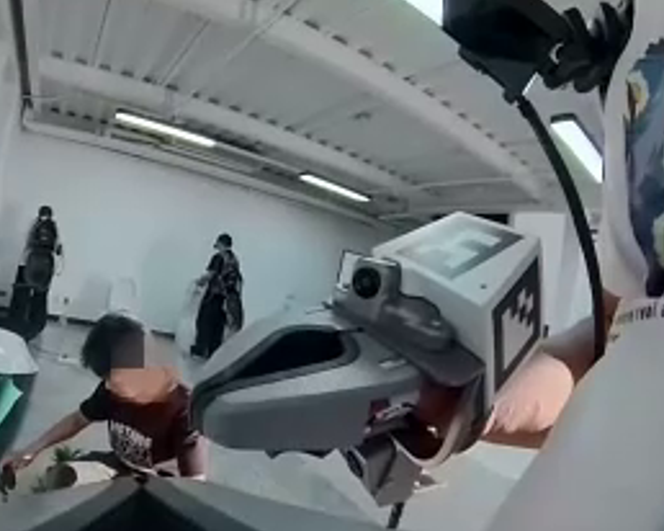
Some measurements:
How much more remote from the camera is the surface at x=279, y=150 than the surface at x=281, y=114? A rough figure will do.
0.7 m
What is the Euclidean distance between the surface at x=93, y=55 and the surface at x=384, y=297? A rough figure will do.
3.7 m
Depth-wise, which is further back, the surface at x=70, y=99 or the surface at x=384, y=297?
the surface at x=70, y=99
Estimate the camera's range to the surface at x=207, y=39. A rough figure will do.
2.6 m
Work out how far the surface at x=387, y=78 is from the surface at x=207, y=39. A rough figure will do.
1.3 m
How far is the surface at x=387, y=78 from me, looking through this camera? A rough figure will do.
2.9 m
